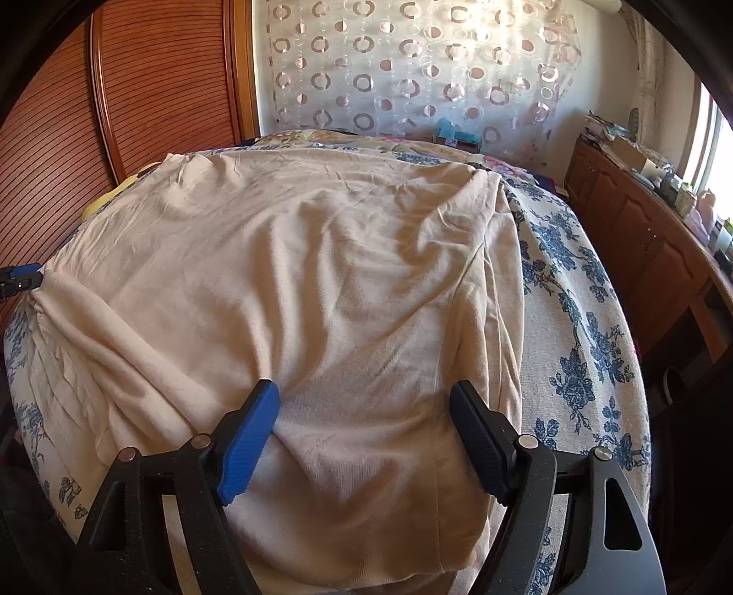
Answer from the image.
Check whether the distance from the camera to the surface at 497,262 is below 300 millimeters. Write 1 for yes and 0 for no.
1
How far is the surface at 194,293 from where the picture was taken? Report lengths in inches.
5.9 inches.
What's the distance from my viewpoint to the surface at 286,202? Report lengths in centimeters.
20.8 centimeters.
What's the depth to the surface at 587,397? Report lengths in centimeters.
12.8 centimeters.
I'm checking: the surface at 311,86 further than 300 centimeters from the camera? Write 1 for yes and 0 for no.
0
